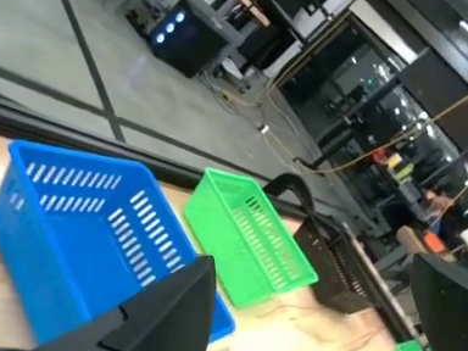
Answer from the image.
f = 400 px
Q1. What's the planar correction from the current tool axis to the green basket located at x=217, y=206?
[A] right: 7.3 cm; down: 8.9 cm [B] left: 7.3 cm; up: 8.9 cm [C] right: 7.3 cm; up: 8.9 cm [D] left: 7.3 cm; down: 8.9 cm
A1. D

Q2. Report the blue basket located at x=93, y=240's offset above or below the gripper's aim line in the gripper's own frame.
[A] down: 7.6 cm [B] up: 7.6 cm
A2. A

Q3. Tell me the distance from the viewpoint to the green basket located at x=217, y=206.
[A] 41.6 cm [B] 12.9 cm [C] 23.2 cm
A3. A

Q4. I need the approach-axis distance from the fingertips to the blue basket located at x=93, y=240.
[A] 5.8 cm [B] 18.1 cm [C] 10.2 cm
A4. B

